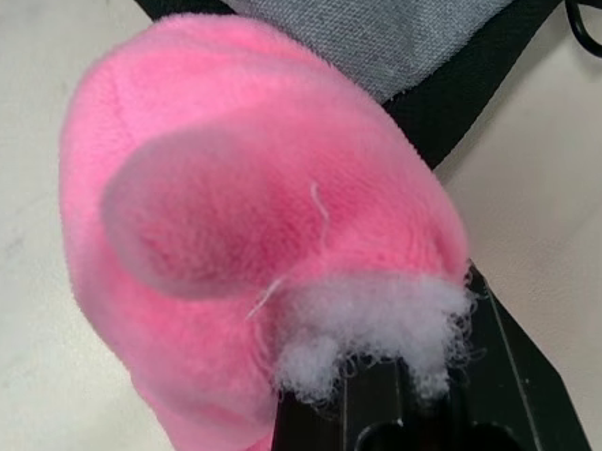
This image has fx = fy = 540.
How far is pixel 383,334 from me, looking through this camera? Round it. Reply in plain English.
The depth of pixel 383,334 is 6 cm.
please estimate depth for pixel 590,81
Round it. Reply in plain English.
Pixel 590,81 has a depth from the camera of 12 cm.
In this photo, does pixel 195,331 lie less than 4 cm from the point the shot was taken from?
no
For this image, determine the depth of pixel 346,221. Round it. Reply in plain English.
In this image, the depth of pixel 346,221 is roughly 6 cm.
